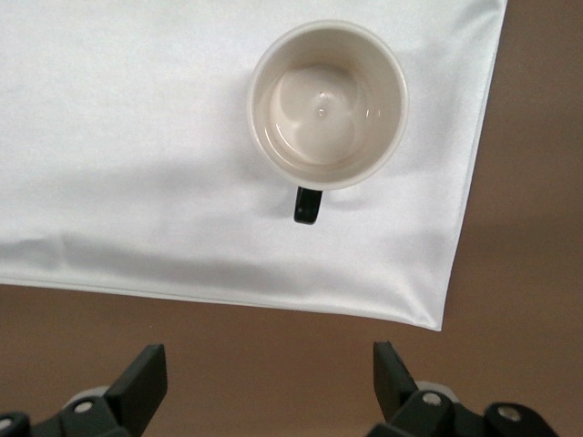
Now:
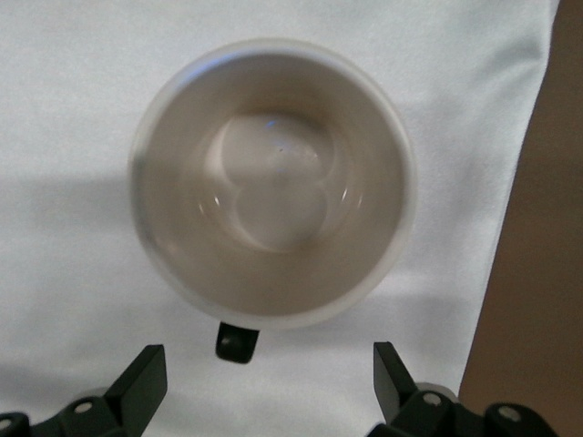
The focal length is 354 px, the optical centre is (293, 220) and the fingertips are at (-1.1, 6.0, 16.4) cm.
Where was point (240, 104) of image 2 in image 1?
[292, 63]
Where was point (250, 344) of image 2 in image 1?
[314, 210]
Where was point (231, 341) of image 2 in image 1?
[303, 209]
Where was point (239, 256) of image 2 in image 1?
[299, 166]
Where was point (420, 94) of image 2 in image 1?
[416, 42]
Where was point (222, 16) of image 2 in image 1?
[275, 2]
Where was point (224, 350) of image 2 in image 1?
[299, 216]
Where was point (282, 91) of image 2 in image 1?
[322, 50]
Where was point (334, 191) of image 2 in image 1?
[359, 118]
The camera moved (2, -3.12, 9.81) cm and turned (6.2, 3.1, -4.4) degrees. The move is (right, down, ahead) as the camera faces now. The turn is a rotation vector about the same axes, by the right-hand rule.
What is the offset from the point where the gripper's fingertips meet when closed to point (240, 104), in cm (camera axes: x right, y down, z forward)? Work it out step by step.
Same point in image 1: (292, 63)
Lens distortion: small
Without the rotation = (292, 63) rotated by (-6.2, -3.1, 4.4) degrees = (283, 106)
Disparity in x = 283 - 240 = 43 px
Pixels from centre = 283 - 293 = -10 px
Depth = (focal length * move right - pixels from centre * move ahead) / disparity = (354 * 2 - (-10) * 9.81) / 43 = (708 - (-98.1)) / 43 = 806.1 / 43 = 18.7 cm
Right of the camera = (x - centre x) * depth / focal length = (240 - 293) * 18.7 / 354 = -2.8 cm
Down from the camera = (y - centre y) * depth / focal length = (104 - 220) * 18.7 / 354 = -6.1 cm
From the fingertips = (right, down, depth) - fingertips = (-2.8, -6.1, 18.7) - (-1.1, 6.0, 16.4) = (-1.7, -12.1, 2.3) cm
Would closing now pinch that exact spot? no
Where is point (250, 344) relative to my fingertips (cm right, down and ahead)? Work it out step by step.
Same point in image 1: (314, 210)
Lens distortion: small
Without the rotation = (314, 210) rotated by (-6.2, -3.1, 4.4) degrees = (294, 249)
Disparity in y = 249 - 344 = -95 px
Pixels from centre = 249 - 220 = 29 px
Depth = (focal length * move down - pixels from centre * move ahead) / disparity = (354 * (-3.12) - 29 * 9.81) / (-95) = (-1104.48 - 284.49) / (-95) = -1388.97 / (-95) = 14.6 cm
Right of the camera = (x - centre x) * depth / focal length = (250 - 293) * 14.6 / 354 = -1.8 cm
Down from the camera = (y - centre y) * depth / focal length = (344 - 220) * 14.6 / 354 = 5.1 cm
From the fingertips = (right, down, depth) - fingertips = (-1.8, 5.1, 14.6) - (-1.1, 6.0, 16.4) = (-0.7, -0.9, -1.8) cm
Would closing now pinch that exact spot? maybe
